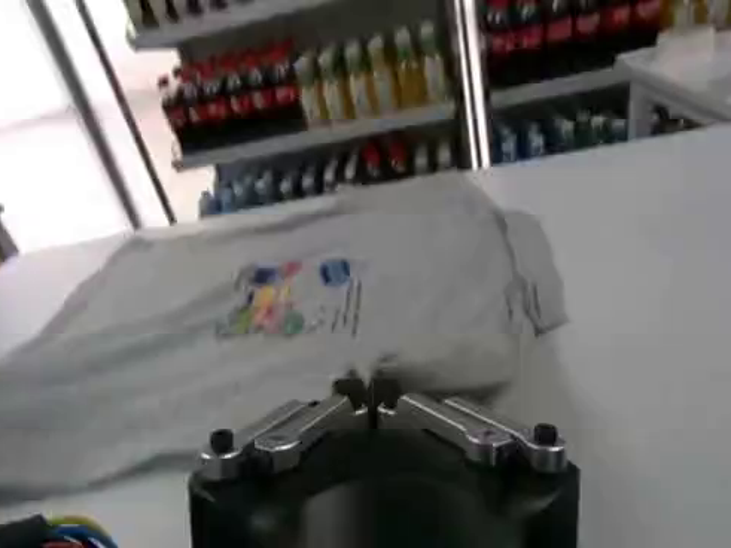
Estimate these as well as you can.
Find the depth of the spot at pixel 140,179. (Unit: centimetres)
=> 217.8 cm
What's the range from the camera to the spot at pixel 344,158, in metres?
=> 1.434 m
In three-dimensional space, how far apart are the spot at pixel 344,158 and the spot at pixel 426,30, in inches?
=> 15.6 in
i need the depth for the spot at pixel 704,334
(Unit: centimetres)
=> 38.9 cm
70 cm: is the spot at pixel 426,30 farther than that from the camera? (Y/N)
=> Y
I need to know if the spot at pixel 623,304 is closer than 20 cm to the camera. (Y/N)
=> N
